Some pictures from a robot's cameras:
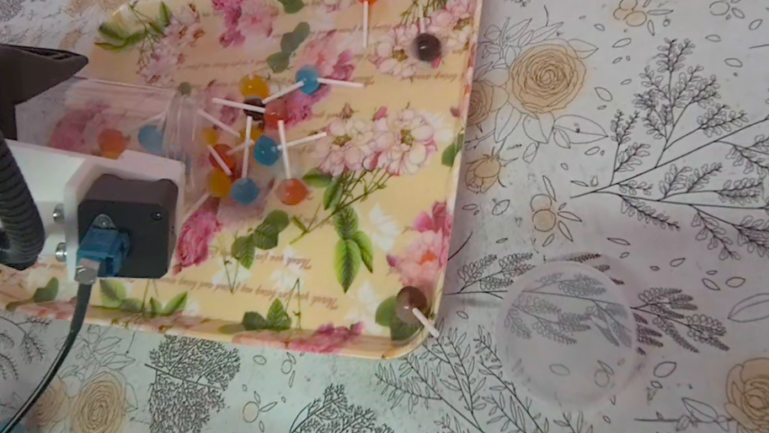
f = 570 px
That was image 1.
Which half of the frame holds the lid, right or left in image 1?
right

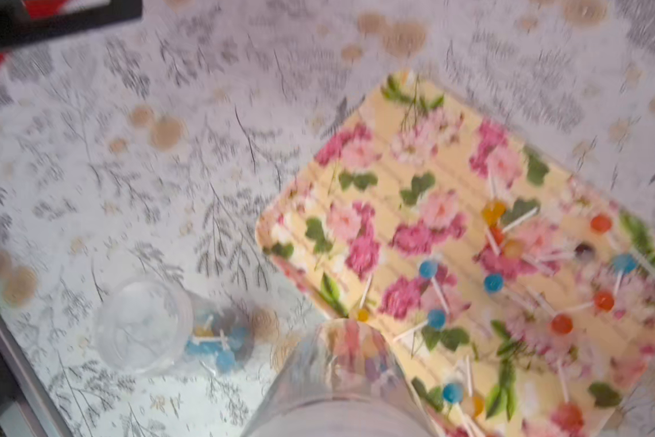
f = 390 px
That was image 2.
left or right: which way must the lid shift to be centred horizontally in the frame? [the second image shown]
right

